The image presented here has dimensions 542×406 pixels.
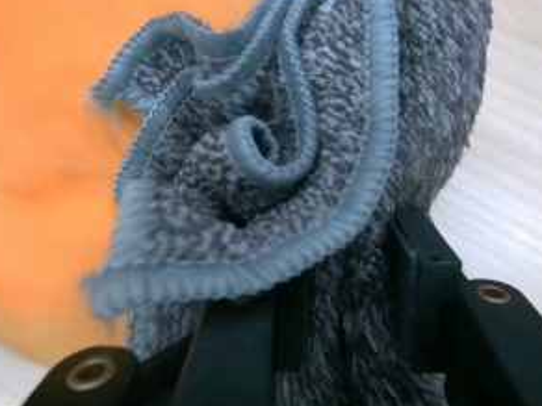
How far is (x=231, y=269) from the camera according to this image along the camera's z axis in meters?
0.073

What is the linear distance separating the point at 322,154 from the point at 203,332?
0.044 metres

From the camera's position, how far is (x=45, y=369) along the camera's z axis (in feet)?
0.544

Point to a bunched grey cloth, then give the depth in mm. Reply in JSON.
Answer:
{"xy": [286, 167], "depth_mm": 85}

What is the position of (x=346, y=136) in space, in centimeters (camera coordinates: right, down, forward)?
(1.6, -1.4, 8.5)

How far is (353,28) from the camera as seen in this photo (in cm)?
8.9

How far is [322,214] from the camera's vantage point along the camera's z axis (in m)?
0.080

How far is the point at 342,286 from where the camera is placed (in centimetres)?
8.7

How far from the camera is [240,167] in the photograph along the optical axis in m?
0.086

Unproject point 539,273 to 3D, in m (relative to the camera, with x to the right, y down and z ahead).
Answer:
(0.121, 0.032, 0.171)

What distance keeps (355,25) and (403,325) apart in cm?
6.6

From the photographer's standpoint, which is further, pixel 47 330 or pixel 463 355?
pixel 47 330

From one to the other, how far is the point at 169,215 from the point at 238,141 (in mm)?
21

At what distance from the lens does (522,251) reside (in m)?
0.174

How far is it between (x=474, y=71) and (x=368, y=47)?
1.14 inches

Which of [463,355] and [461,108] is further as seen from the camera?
[461,108]

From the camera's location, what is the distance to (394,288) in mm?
83
